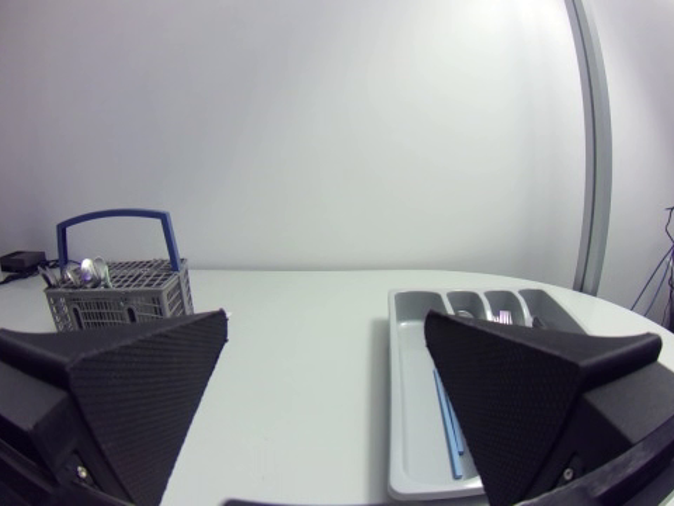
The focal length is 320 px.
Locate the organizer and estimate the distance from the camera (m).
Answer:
(416,409), 0.315 m

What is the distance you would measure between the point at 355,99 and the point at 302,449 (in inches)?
28.57

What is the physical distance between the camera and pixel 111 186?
0.787m

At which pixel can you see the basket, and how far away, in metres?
(120, 294), 0.346 metres

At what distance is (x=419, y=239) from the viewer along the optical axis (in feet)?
2.652

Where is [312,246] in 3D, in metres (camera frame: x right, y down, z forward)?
(-0.063, -0.016, 0.820)

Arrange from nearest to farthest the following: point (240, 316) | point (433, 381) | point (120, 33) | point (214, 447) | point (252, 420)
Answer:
point (214, 447) → point (252, 420) → point (433, 381) → point (240, 316) → point (120, 33)

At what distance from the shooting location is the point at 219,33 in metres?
0.664

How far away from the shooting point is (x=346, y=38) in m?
0.670

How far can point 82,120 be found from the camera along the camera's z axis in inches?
28.65

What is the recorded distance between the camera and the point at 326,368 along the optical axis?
0.403 meters

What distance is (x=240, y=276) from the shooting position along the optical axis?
0.775 meters

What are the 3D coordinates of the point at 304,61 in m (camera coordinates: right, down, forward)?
(-0.080, -0.476, 0.690)

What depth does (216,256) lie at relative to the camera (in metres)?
0.836

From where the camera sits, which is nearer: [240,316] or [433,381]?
[433,381]

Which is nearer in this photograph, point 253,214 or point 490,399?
point 490,399

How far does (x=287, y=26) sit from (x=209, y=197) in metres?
0.500

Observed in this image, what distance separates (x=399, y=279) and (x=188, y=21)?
35.65 inches

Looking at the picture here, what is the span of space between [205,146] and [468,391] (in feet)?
2.753
